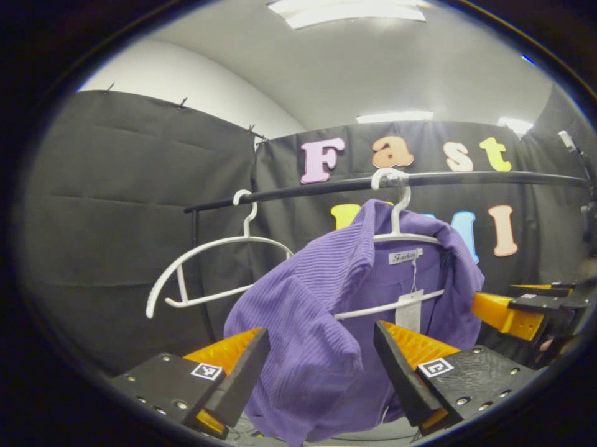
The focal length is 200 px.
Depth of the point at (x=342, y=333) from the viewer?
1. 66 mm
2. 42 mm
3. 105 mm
3
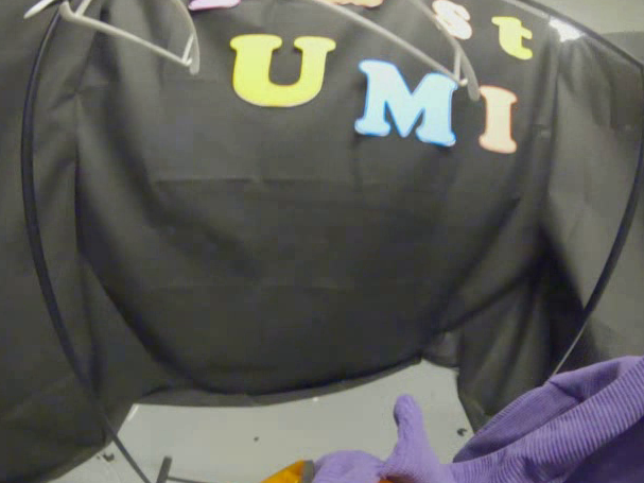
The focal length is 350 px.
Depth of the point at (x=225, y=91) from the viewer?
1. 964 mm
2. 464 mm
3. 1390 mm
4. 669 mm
1
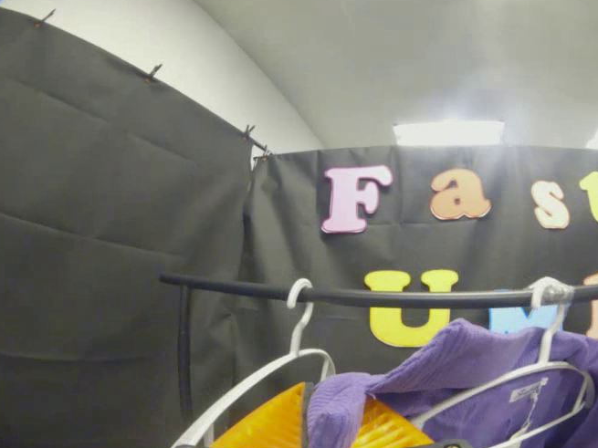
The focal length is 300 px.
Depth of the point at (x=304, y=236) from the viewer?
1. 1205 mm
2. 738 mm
1
